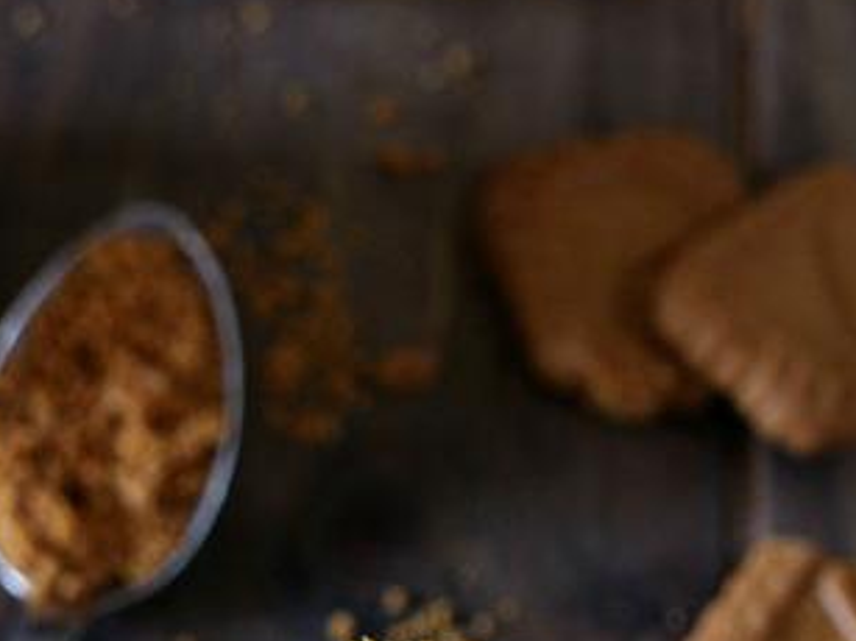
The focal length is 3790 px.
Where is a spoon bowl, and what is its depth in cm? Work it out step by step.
Pixel: (18, 335)
Opposite edges: (73, 620), (168, 207)
Apparent size = √((168 - 73)² + (620 - 207)²) = 424 px
Physical size ≈ 6.0 cm
Depth = focal length × physical size / apparent size = 3790 × 6.0 / 424 = 53.6 cm
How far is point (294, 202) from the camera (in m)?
0.57
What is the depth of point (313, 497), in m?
0.54
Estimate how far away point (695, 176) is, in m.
0.56
